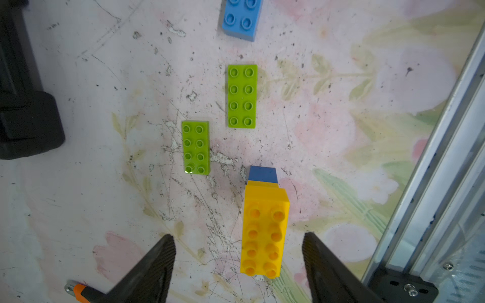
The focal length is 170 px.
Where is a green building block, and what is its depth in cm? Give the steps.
Position in the image: (241, 74)
Opposite edges: (228, 96), (256, 96)
Size in the image = 256 - 228 = 28 px
Real size ≈ 3.1 cm
Distance = focal length · real size / size in the image = 170 · 3.1 / 28 = 18.8 cm
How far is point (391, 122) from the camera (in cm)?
18.3
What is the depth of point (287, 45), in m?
0.18
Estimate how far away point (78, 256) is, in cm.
30.7
